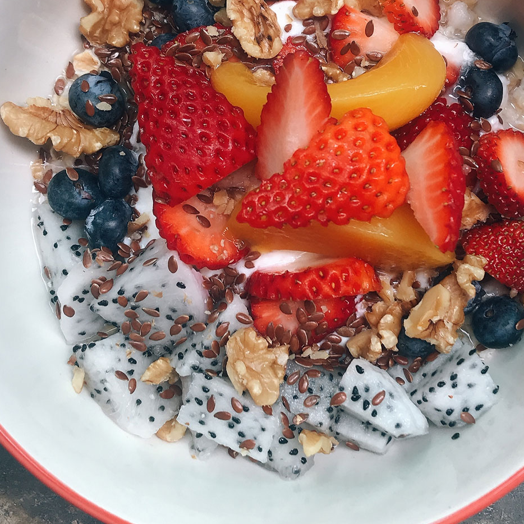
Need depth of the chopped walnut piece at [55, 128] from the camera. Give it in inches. Approximately 9 inches.
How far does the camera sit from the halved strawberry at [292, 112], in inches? Estimated at 8 inches.
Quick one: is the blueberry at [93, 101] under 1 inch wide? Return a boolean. True
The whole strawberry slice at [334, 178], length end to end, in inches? Estimated 2 inches.
